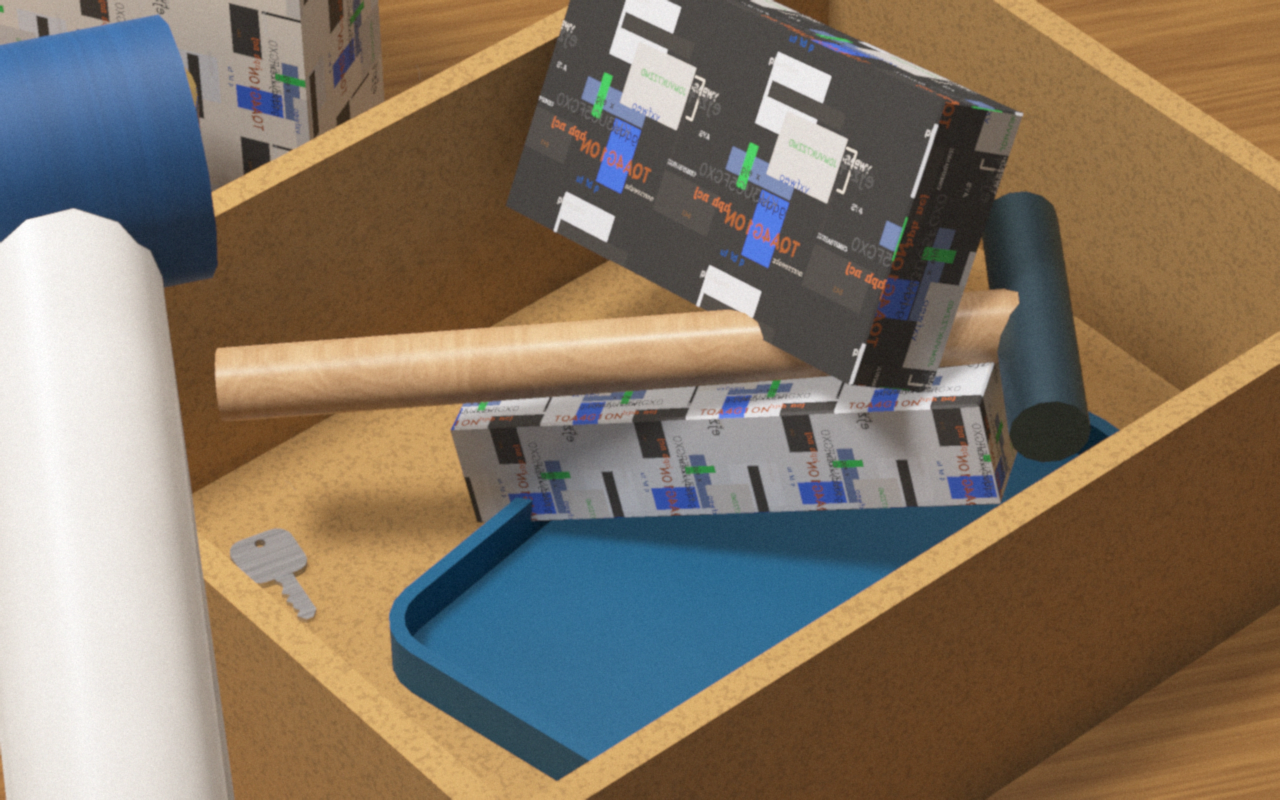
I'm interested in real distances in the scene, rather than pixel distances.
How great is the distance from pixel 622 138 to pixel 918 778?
0.843 ft

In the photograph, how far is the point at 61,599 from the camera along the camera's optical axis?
108.2cm

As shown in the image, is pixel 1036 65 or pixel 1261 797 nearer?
pixel 1261 797

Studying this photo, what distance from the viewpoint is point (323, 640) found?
161.5cm

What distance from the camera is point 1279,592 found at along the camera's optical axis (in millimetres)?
1623

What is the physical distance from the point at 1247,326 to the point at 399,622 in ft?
1.041

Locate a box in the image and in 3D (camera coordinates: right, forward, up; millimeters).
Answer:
(770, 175), at (44, 1581, 75)

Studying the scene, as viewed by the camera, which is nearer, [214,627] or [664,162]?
[214,627]

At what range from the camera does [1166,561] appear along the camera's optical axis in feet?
5.114

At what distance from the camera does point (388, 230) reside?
166.6 cm

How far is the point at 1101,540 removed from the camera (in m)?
1.523

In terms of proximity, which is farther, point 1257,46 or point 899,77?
point 1257,46

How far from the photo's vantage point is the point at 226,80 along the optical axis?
5.596 feet

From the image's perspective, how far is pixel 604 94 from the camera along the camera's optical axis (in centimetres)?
163.9

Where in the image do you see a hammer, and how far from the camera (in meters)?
[690,352], 1.579 meters

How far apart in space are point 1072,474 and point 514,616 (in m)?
0.221

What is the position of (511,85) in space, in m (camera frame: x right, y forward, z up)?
(-0.046, 1.670, 0.111)

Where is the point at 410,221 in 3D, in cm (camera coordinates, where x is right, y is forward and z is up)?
(-8.1, 167.2, 6.3)

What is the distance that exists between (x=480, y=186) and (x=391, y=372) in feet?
0.421
